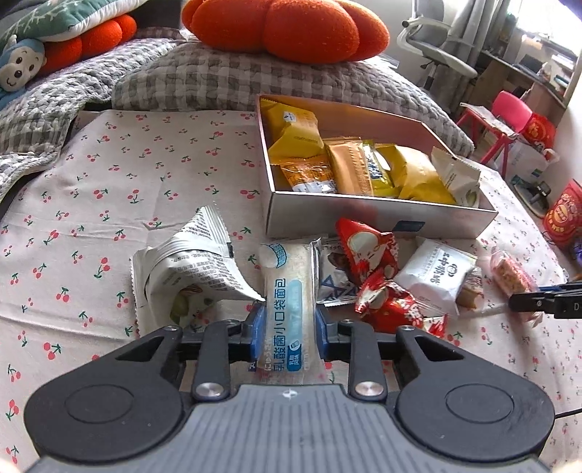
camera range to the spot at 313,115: 0.29 m
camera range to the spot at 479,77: 1.43 m
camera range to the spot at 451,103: 1.63 m
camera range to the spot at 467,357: 0.07 m
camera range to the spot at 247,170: 0.26 m
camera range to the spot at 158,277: 0.13 m
